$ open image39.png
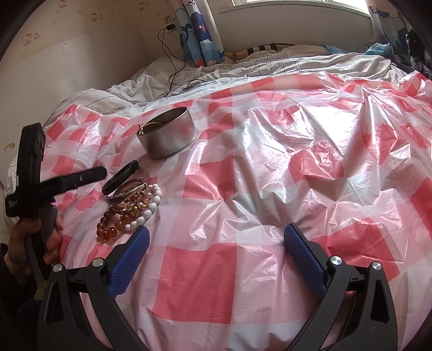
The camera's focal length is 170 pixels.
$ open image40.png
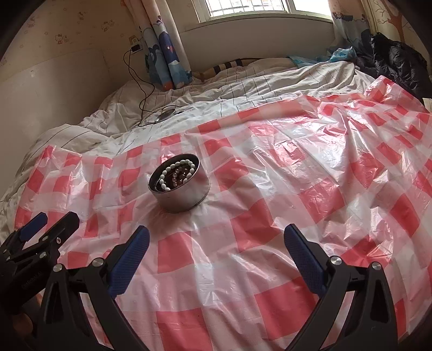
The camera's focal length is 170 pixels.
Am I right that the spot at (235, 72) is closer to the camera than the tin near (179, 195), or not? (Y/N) N
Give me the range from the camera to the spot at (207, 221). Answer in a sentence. The range from the camera to the spot at (207, 221) is 0.226 m.
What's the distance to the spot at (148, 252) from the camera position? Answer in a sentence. The depth at the spot at (148, 252) is 0.215 m.
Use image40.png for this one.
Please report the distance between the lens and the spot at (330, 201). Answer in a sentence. The camera is separated from the spot at (330, 201) by 0.187 m.
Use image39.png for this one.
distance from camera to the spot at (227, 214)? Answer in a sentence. The depth of the spot at (227, 214) is 0.136 m.
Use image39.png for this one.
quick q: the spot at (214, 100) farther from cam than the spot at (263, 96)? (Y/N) Y
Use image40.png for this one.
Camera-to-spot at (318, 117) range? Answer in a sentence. The spot at (318, 117) sits 0.336 m from the camera.
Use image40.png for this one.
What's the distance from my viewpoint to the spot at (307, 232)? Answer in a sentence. Seen from the camera, the spot at (307, 232) lies at a depth of 0.170 m.
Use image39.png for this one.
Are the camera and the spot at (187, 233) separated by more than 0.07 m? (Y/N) Y
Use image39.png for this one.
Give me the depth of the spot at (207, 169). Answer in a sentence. The spot at (207, 169) sits 0.188 m from the camera.
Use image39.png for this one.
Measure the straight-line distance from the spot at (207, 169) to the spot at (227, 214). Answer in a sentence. Measured point to point, the spot at (207, 169) and the spot at (227, 214) are 0.069 m apart.
